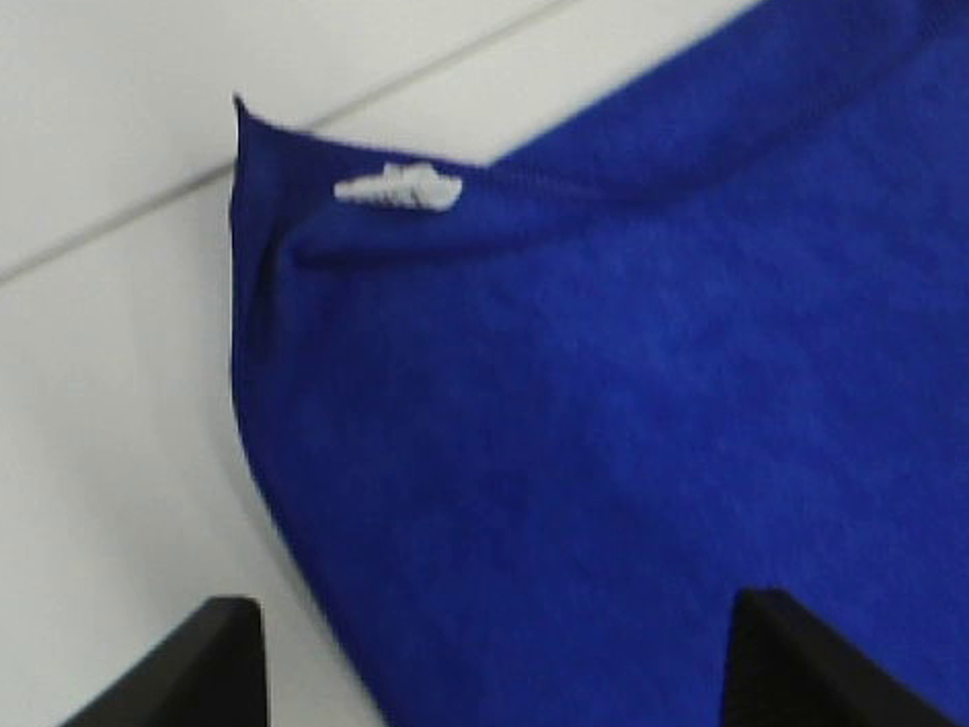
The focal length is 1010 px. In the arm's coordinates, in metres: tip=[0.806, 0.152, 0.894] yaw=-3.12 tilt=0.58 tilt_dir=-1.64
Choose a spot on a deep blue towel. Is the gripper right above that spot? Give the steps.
Deep blue towel: at (793, 321)
Spot straight below the gripper: (437, 643)
Gap right in the image ~ 0.107 m
Gap up in the image ~ 0.099 m
Image right, in the arm's axes = (cos(yaw), sin(yaw)) = (cos(-3.12), sin(-3.12)) = (-1.000, -0.022)
Image up, in the arm's axes = (-sin(yaw), cos(yaw)) = (0.022, -1.000)
Move = gap right * image right + gap up * image up = 0.107 * (-1.000, -0.022) + 0.099 * (0.022, -1.000) = (-0.105, -0.101) m
Target = tip + move = (0.806, 0.152) + (-0.105, -0.101) = (0.701, 0.051) m
Length of the move = sqrt((-0.105)**2 + (-0.101)**2) = 0.146 m
Lined up (within 0.02 m)? 0.146 >= 0.02, so no
